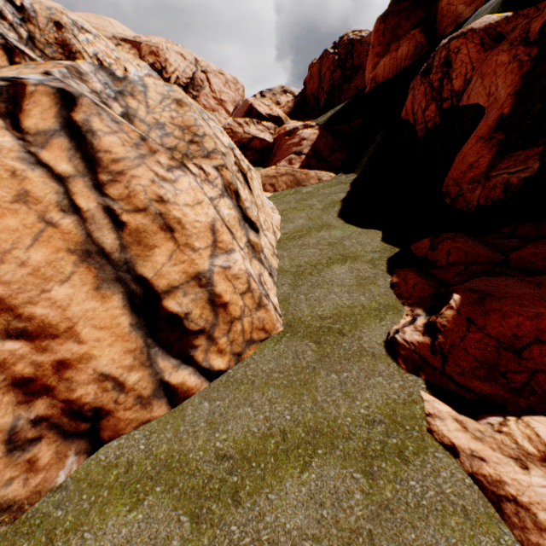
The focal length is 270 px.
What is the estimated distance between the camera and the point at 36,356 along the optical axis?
199 inches

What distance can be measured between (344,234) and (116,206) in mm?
9099

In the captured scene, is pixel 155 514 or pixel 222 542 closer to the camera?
pixel 222 542

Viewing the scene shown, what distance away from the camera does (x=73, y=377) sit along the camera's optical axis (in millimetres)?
5312

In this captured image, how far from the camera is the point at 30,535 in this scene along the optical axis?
14.7 feet

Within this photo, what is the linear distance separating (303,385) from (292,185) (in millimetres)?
15591

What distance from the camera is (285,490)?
4.68 m

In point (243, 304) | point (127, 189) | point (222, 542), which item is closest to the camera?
point (222, 542)

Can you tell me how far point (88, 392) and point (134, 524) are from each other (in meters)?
2.43

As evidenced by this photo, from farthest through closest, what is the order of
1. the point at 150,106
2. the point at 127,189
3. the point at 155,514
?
the point at 150,106 → the point at 127,189 → the point at 155,514

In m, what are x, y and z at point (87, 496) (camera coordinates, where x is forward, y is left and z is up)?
(4.82, 3.28, -3.94)

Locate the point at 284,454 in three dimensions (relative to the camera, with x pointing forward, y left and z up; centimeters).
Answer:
(515, -22, -342)

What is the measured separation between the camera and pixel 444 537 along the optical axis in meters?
3.96

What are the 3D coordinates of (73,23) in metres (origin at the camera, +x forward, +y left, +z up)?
(38.62, 28.18, 35.31)

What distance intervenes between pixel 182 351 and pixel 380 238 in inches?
351

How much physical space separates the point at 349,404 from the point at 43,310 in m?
6.35

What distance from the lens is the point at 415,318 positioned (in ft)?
23.5

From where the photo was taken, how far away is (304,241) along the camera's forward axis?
12148 millimetres

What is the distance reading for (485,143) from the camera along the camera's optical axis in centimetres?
1100

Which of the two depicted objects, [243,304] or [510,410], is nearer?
[510,410]

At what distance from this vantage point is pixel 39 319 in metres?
5.14

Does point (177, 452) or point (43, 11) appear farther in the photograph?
point (43, 11)

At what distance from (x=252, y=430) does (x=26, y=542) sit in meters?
3.91
